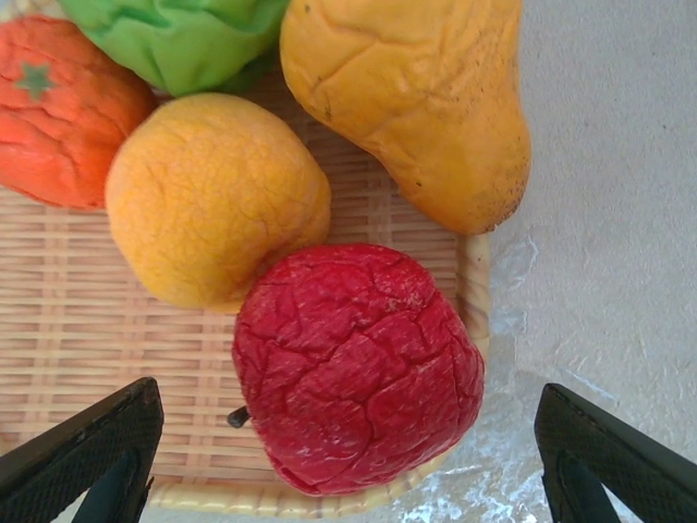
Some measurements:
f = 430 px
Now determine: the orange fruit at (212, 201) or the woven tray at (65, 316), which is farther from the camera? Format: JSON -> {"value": "woven tray"}
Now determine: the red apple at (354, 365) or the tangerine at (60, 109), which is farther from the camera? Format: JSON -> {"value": "tangerine"}
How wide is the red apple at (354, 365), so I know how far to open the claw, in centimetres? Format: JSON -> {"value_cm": 5.4}
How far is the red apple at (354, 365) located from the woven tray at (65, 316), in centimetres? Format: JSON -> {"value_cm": 13.4}
